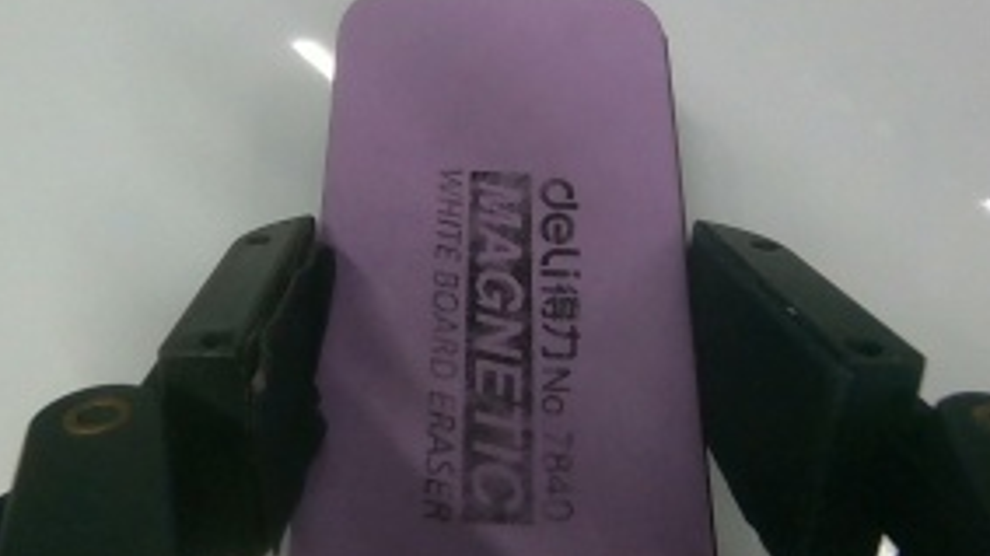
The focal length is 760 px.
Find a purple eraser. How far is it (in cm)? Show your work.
Pixel: (501, 522)
Edges: (330, 325), (687, 325)
Size in the image = 687 - 330 = 357 px
Actual size ~ 4.0 cm
Distance from the camera = focal length * actual size / size in the image = 760 * 4.0 / 357 = 8.5 cm
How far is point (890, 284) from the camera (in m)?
0.131
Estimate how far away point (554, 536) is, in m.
0.078
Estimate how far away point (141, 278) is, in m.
0.130
